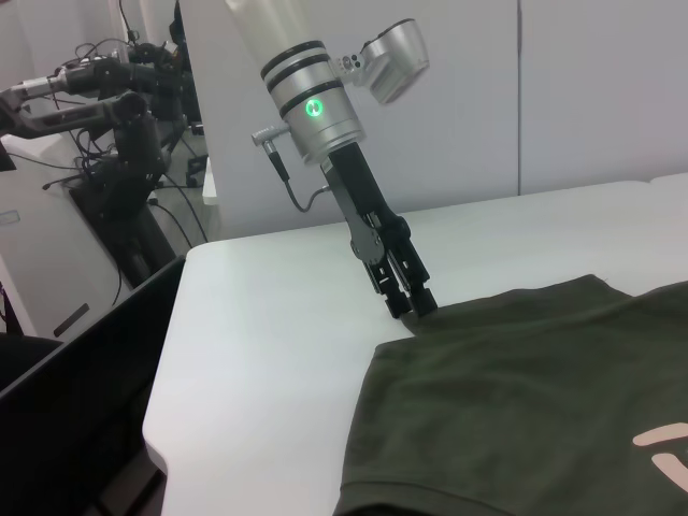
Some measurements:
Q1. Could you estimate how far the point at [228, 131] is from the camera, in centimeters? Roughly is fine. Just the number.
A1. 80

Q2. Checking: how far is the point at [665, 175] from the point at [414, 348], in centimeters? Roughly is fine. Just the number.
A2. 56

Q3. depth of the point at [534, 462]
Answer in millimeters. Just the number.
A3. 384

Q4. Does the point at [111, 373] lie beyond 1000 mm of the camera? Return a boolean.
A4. false

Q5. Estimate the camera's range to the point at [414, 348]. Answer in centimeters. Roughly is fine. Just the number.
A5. 51

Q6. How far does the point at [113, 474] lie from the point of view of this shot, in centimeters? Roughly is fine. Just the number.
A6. 68

